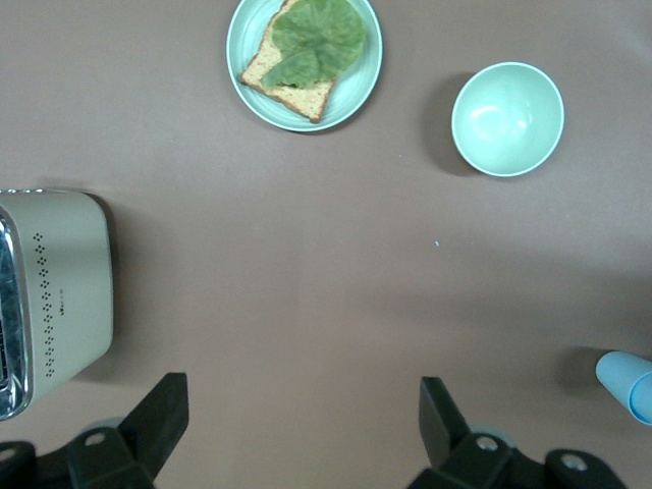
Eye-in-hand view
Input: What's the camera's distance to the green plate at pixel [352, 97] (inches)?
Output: 20.6
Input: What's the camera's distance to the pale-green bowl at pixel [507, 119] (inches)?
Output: 20.2
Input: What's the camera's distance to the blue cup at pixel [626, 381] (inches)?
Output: 19.9
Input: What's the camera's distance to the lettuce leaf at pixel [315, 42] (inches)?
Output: 19.4
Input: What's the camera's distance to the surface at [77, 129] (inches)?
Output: 21.7
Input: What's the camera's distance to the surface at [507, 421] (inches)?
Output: 23.4
